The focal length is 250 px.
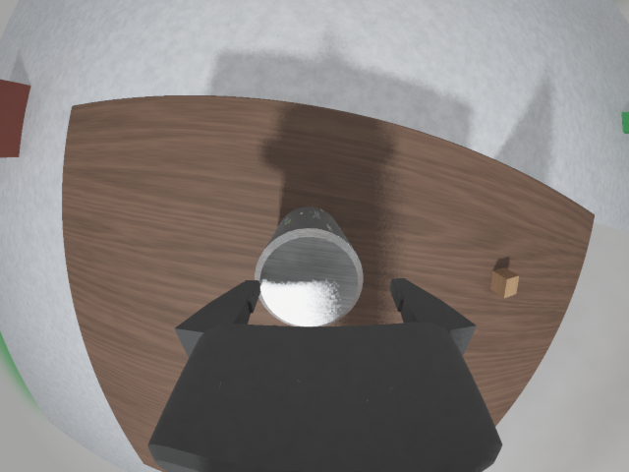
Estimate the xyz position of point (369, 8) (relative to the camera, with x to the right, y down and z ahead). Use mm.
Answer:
(272, -1136, 873)

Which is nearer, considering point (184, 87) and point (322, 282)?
point (322, 282)

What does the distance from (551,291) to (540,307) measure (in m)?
0.037

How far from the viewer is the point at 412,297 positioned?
11.6 cm

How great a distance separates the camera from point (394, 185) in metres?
0.254

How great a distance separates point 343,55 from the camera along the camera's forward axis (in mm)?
940

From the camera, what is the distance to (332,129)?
240 millimetres

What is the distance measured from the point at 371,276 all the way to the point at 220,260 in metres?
0.171

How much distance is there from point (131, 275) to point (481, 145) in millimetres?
1440

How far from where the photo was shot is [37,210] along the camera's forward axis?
40.49 inches

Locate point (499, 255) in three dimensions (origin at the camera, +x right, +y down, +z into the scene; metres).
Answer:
(0.251, 0.026, 0.276)

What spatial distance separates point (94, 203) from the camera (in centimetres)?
24.6

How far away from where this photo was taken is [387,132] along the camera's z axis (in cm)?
24.1

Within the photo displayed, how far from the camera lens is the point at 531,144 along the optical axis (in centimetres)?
103.4

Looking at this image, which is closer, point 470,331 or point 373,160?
point 470,331

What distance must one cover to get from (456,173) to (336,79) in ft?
3.126

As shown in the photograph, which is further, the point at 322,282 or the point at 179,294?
the point at 179,294
